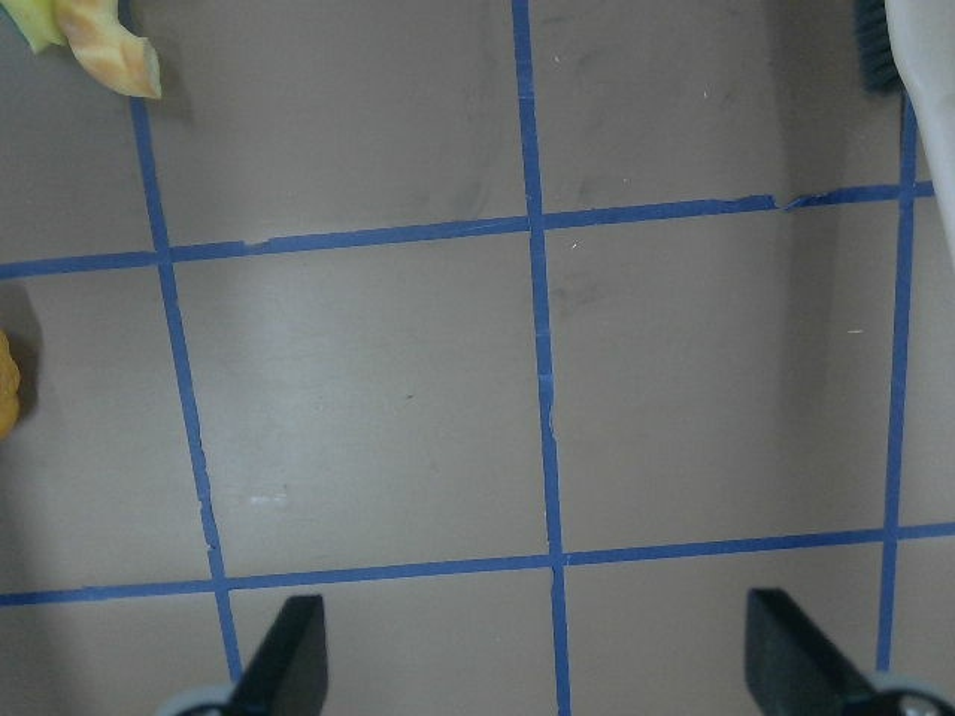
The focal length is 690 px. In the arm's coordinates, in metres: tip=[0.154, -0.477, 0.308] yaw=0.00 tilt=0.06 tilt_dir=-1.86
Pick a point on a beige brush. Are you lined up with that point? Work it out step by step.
Beige brush: at (916, 44)
Going straight down, the gripper lands at: (507, 374)
Offset right in the picture: about 0.222 m
Offset up in the picture: about 0.191 m
Picture right, in the arm's axes = (cos(yaw), sin(yaw)) = (cos(0.00), sin(0.00)) = (1.000, 0.000)
Picture up, in the arm's axes = (-sin(yaw), cos(yaw)) = (0.000, 1.000)
Move = offset right * picture right + offset up * picture up = 0.222 * (1.000, 0.000) + 0.191 * (0.000, 1.000) = (0.222, 0.191) m
New position = tip + move = (0.154, -0.477) + (0.222, 0.191) = (0.376, -0.286) m
Length of the move = sqrt(0.222^2 + 0.191^2) = 0.293 m
Lined up (within 0.02 m)? 0.293 >= 0.02, so no
